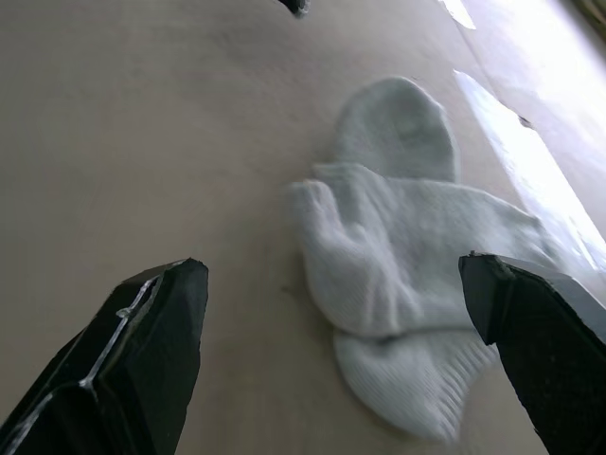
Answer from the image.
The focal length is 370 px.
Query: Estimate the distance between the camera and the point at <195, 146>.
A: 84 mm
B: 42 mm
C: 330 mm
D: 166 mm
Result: D
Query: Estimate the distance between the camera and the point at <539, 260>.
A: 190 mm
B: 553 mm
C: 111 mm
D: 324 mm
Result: A
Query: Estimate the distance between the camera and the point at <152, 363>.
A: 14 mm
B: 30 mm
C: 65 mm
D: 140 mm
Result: C
